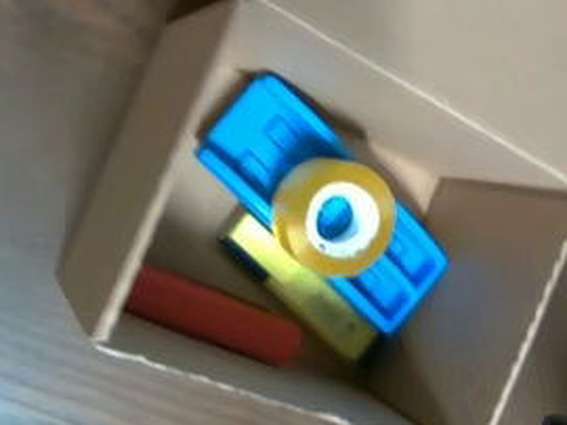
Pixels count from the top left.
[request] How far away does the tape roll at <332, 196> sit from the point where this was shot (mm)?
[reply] 321 mm
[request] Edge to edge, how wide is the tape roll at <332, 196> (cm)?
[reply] 5.7 cm
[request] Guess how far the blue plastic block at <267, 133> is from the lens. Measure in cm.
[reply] 32.7 cm
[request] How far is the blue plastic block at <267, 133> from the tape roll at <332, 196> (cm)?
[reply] 4.3 cm
